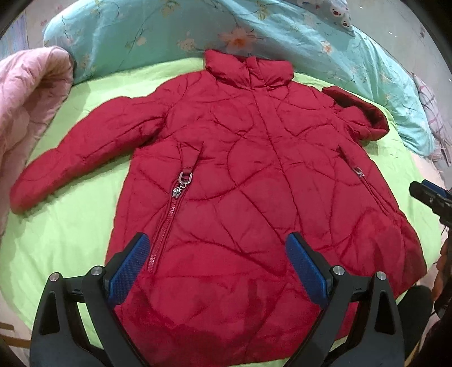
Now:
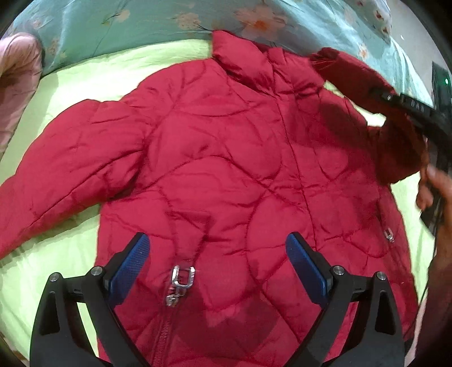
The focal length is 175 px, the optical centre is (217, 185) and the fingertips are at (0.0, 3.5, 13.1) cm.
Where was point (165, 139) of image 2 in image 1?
[176, 113]
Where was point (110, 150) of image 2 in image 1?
[143, 116]
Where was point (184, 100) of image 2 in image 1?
[188, 94]
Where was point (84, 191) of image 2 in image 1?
[124, 138]
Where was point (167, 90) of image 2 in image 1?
[176, 90]
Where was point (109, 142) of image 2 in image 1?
[141, 113]
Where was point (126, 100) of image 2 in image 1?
[149, 96]
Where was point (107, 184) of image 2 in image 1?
[141, 133]
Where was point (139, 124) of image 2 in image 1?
[160, 105]
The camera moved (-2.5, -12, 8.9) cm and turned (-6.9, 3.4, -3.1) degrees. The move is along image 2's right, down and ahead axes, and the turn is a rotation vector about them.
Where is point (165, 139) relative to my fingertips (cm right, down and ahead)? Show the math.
Same point in image 1: (176, 113)
Lens distortion: too large to triangulate
Depth by eye ≈ 18.4 cm
Right of the camera ≈ -5.8 cm
Down from the camera ≈ -5.1 cm
Offset = (right, down, depth) - fingertips = (-5.8, -5.1, 18.4) - (0.0, 3.5, 13.1) = (-5.8, -8.6, 5.3) cm
Between the fingers? no
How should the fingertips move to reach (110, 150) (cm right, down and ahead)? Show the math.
Same point in image 1: (143, 116)
Lens distortion: too large to triangulate
Depth by eye ≈ 15.2 cm
Right of the camera ≈ -11.1 cm
Down from the camera ≈ -3.7 cm
Offset = (right, down, depth) - fingertips = (-11.1, -3.7, 15.2) - (0.0, 3.5, 13.1) = (-11.1, -7.2, 2.1) cm
Between the fingers? no
